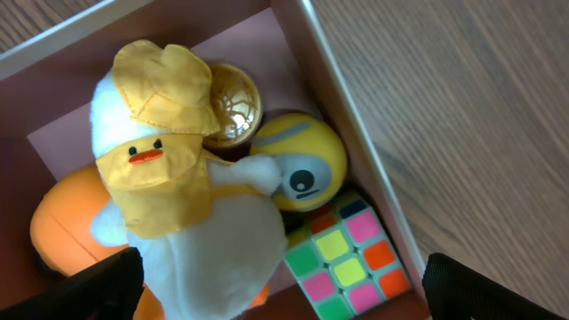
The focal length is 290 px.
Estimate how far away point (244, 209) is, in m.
0.131
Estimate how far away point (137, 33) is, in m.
0.128
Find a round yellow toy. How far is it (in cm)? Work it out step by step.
Location: (295, 138)
Edges: (281, 117), (323, 203)
Span in the image = √((323 − 281)² + (203 − 117)²) = 96 px
Physical span ≈ 5.4 cm
Distance from the camera = focal length × physical span / span in the image = 290 × 5.4 / 96 = 16.3 cm
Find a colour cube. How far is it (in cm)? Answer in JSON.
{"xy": [342, 260], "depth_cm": 16.2}
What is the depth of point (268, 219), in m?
0.136
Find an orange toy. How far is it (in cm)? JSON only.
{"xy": [76, 199], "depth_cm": 14.7}
